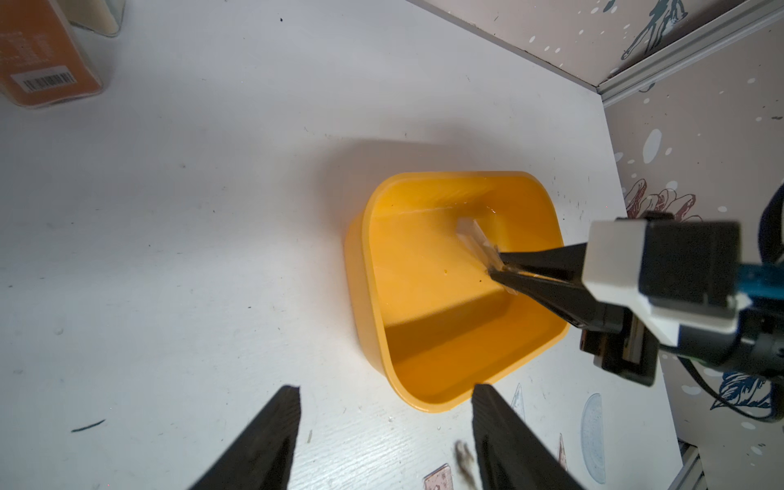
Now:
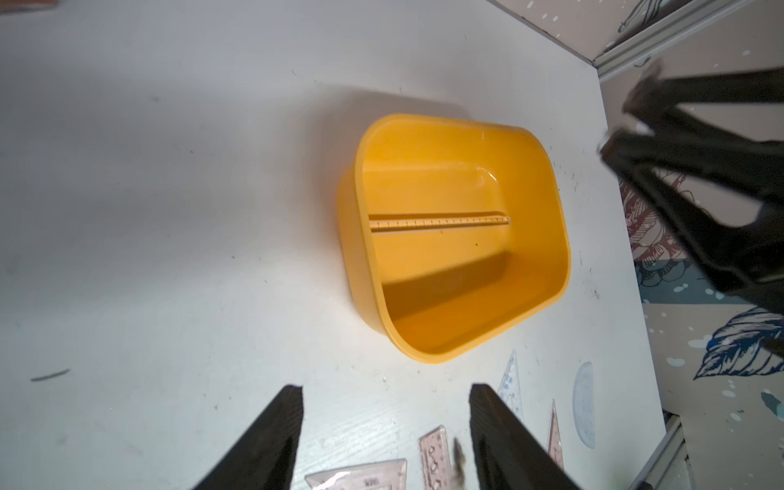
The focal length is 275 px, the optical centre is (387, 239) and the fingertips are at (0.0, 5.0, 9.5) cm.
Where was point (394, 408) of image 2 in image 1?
[399, 448]
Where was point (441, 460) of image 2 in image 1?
out of view
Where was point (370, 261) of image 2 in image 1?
[374, 305]
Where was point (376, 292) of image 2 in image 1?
[379, 336]
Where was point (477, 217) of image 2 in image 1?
[481, 254]
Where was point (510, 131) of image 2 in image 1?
[512, 176]
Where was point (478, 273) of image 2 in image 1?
[483, 307]
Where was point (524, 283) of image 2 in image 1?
[531, 317]
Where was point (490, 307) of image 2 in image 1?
[493, 347]
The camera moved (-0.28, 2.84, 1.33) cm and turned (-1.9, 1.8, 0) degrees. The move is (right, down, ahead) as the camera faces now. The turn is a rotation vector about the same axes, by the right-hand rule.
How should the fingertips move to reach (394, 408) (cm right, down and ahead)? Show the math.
Match in image 1: (399, 448)
Lens distortion: small, but non-square pixels can throw off triangulation
Depth ≈ 23.4 cm
Right of the camera ≈ 0.5 cm
Down from the camera ≈ 13.5 cm
Offset = (right, down, depth) - fingertips = (0.5, 13.5, 23.4) - (0.0, 5.0, 9.5) = (0.5, 8.5, 13.9) cm
Would the fingertips close on that exact spot? no
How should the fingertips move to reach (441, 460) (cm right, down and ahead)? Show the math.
Match in image 1: out of view, so can't triangulate
Depth ≈ 25.1 cm
Right of the camera ≈ 4.9 cm
Down from the camera ≈ 18.9 cm
Offset = (right, down, depth) - fingertips = (4.9, 18.9, 25.1) - (0.0, 5.0, 9.5) = (4.9, 13.9, 15.6) cm
Would the fingertips close on that exact spot? no
